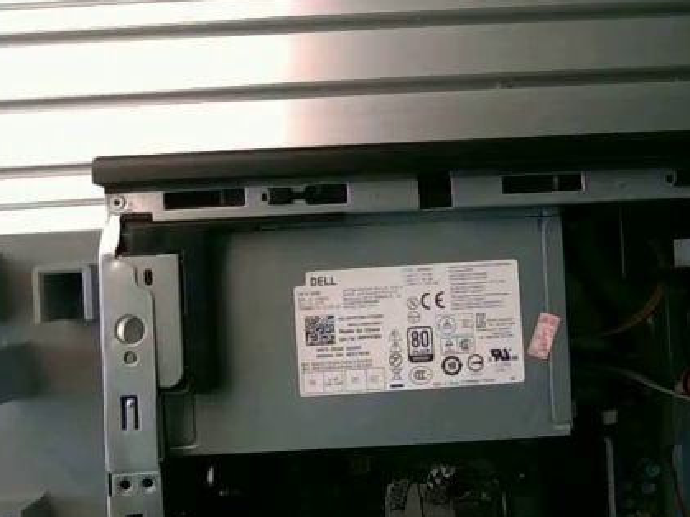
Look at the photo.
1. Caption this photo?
Dell power supply inside an open computer case
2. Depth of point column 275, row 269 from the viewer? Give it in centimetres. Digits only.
22.4
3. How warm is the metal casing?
The photo can't show the casing's temperature, so I can't tell.
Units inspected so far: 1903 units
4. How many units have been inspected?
1903 units
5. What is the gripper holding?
No gripper is clearly visible, and nothing is seen being held.
